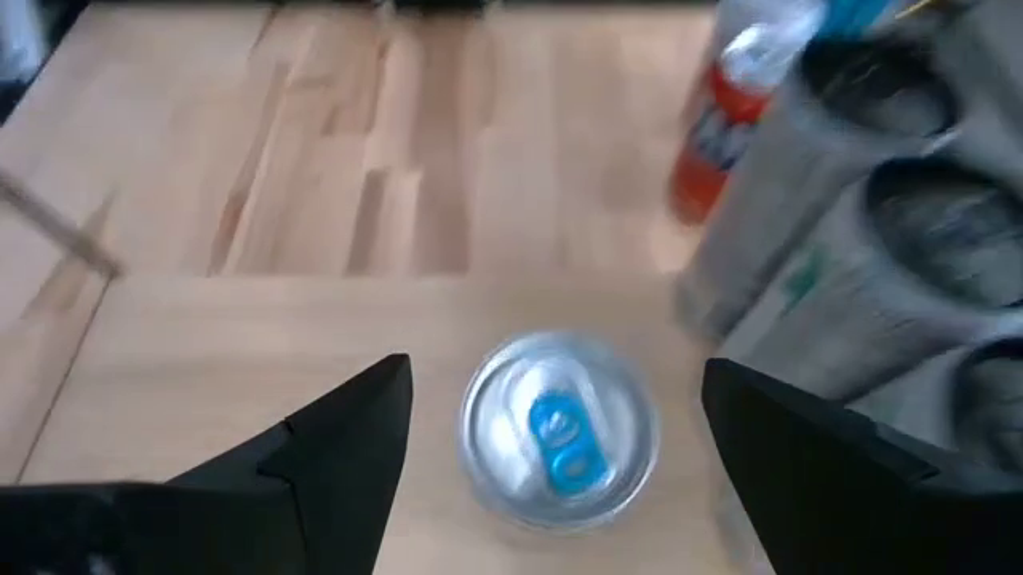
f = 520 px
Would the can at pixel (560, 433) go between two walls 20 cm apart? Return a boolean.
Answer:
True
Checking: how far is the can at pixel (560, 433) from my camera right now in cm? Roughly is fine.
Answer:
~26 cm.
